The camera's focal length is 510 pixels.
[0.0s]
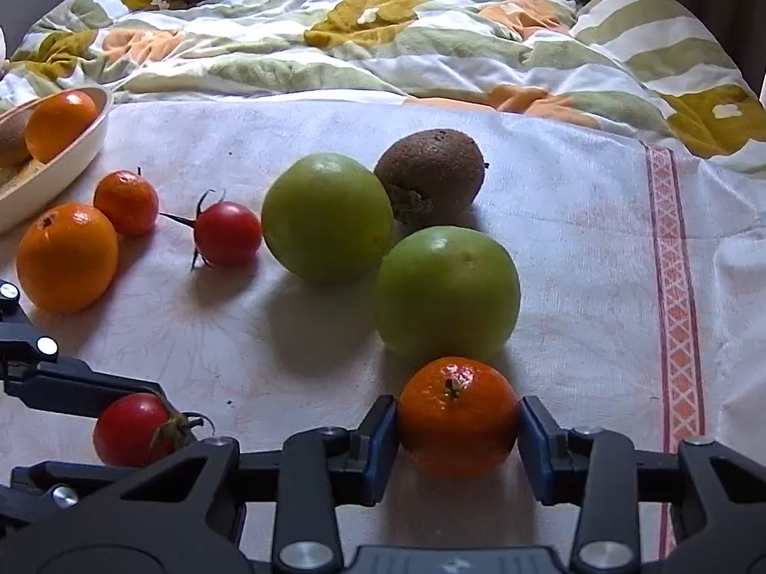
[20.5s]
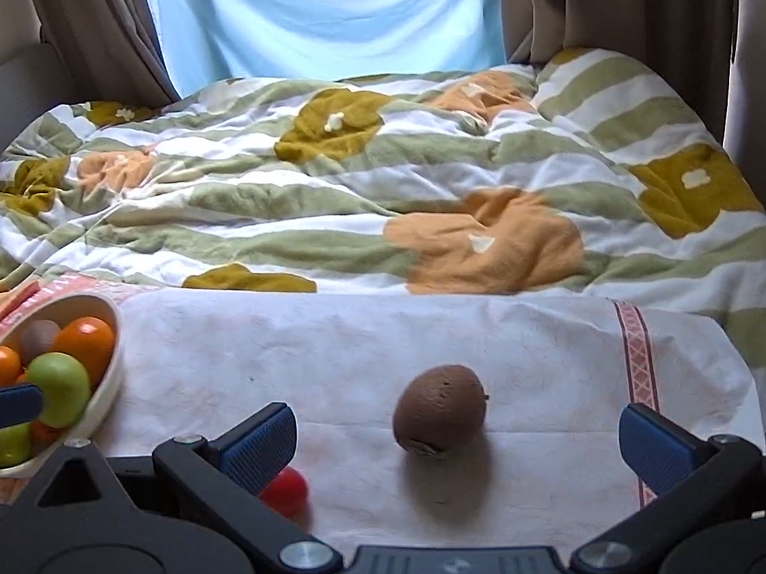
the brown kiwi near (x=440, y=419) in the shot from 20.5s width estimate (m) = 0.057
